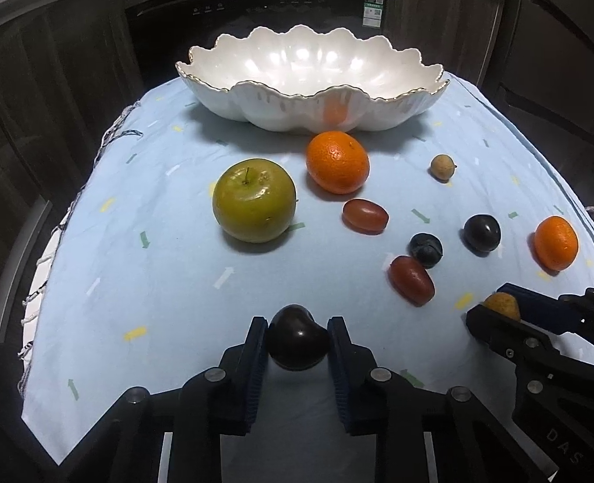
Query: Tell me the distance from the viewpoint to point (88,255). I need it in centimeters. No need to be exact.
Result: 15 cm
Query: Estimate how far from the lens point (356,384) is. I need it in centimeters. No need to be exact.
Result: 7 cm
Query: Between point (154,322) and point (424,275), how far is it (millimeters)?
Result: 150 mm
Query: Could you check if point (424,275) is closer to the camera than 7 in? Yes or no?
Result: Yes
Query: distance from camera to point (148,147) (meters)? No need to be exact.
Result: 0.23 m
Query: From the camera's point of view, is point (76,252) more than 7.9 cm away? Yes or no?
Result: Yes
